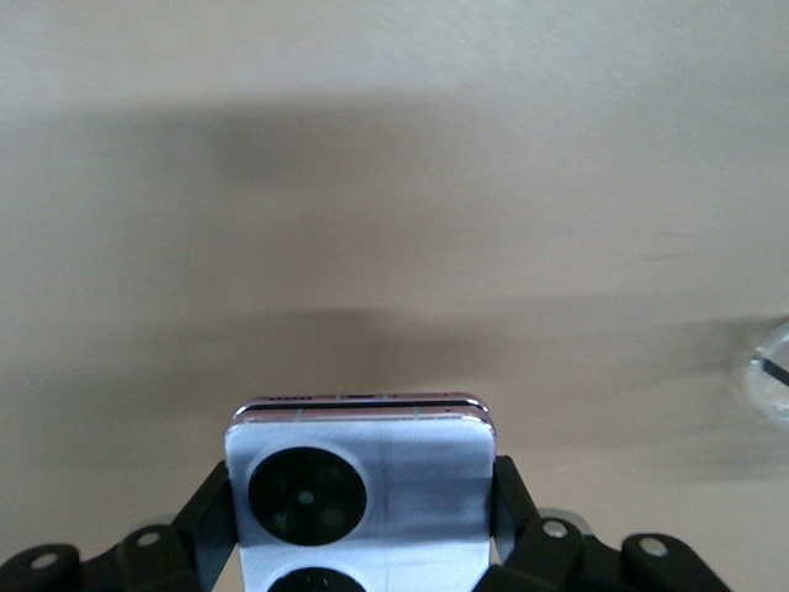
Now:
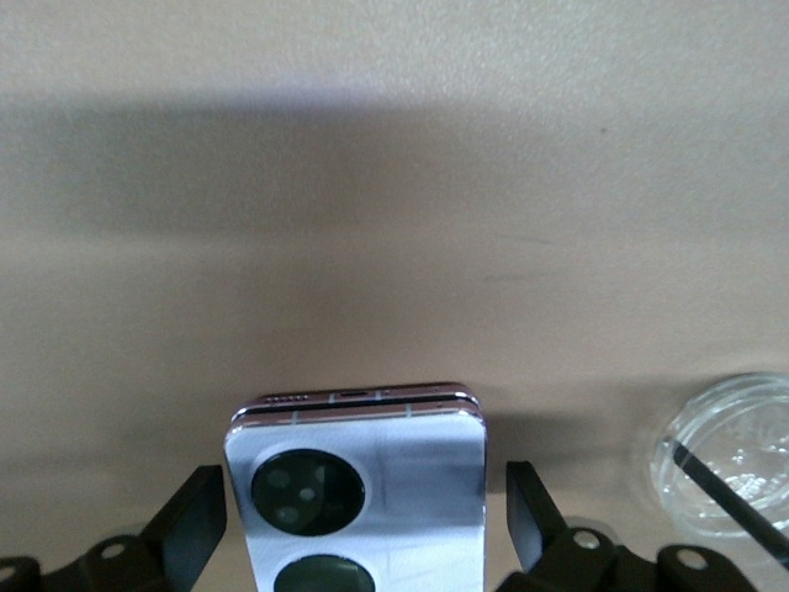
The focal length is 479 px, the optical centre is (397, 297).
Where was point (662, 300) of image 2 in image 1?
[755, 268]
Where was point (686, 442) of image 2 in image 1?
[770, 357]
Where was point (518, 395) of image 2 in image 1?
[660, 332]
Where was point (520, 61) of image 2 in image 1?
[673, 136]
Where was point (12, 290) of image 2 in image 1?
[365, 283]
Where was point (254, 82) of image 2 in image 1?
[520, 158]
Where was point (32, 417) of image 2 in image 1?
[363, 359]
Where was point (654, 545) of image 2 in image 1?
[746, 430]
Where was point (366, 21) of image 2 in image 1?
[587, 122]
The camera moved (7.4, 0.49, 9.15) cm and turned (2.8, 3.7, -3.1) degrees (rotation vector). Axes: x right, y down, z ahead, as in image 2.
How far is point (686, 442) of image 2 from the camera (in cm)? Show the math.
Same point in image 1: (770, 357)
Lens distortion: small
Corrected for the turn = (770, 357) rotated by (-2.8, -3.7, 3.1) degrees = (721, 396)
Disparity in y = 396 - 442 = -46 px
Pixels from centre = 396 - 297 = 99 px
Depth = (focal length * move down - pixels from centre * move ahead) / disparity = (479 * 0.49 - 99 * 9.15) / (-46) = (234.71 - 905.85) / (-46) = -671.14 / (-46) = 14.6 cm
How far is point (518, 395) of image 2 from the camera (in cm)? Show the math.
Same point in image 1: (660, 332)
Lens distortion: small
Corrected for the turn = (660, 332) rotated by (-2.8, -3.7, 3.1) degrees = (620, 367)
Disparity in x = 620 - 518 = 102 px
Pixels from centre = 620 - 397 = 223 px
Depth = (focal length * move right - pixels from centre * move ahead) / disparity = (479 * 7.4 - 223 * 9.15) / 102 = (3544.6 - 2040.45) / 102 = 1504.15 / 102 = 14.7 cm
